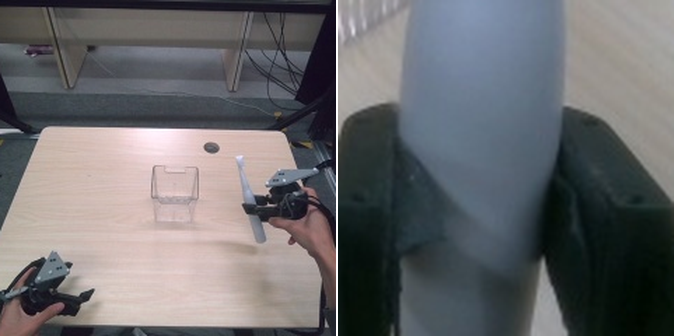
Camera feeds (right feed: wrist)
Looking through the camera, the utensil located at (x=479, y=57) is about 7.9 cm away.
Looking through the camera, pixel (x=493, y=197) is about 8.8 cm away.
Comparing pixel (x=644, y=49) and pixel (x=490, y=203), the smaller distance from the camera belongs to pixel (x=490, y=203).
